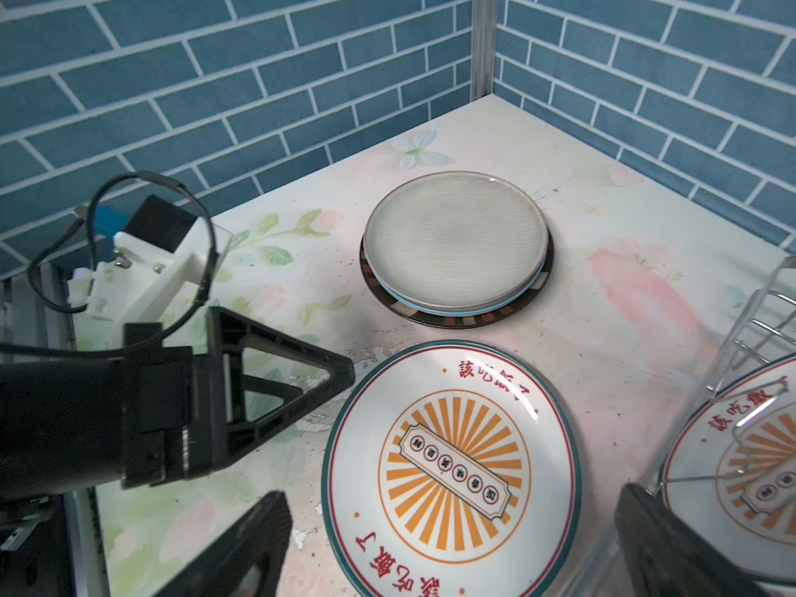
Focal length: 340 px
Prompt: From the tips of the fingers, how far forward along the approach axis is the grey plate at [456, 243], in inches? Answer in a sentence.
Response: Measured along the approach axis, the fingertips are short of the grey plate at [456, 243] by 12.5 in.

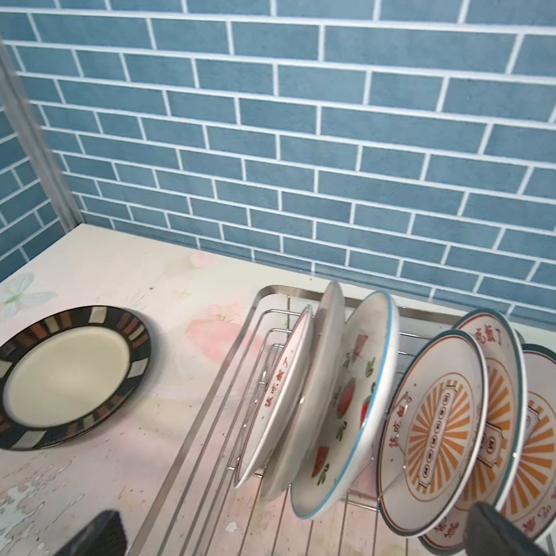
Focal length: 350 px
Prompt: From the tips of the fingers, how far forward along the approach axis is the plain-backed plate at [322, 376], in inches? Answer in a sentence.
Response: Measured along the approach axis, the fingertips are short of the plain-backed plate at [322, 376] by 5.8 in.

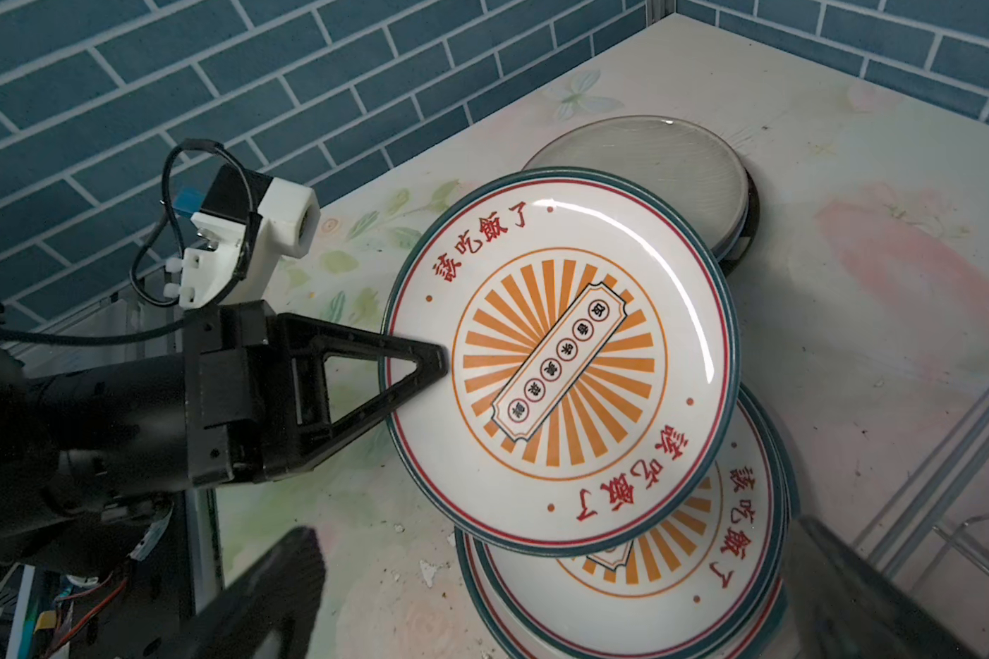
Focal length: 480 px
Prompt: From the tips of the fingers, how far forward along the approach axis is the plate at [561, 366], in inches? Answer in a sentence.
Response: Measured along the approach axis, the fingertips are short of the plate at [561, 366] by 5.0 in.

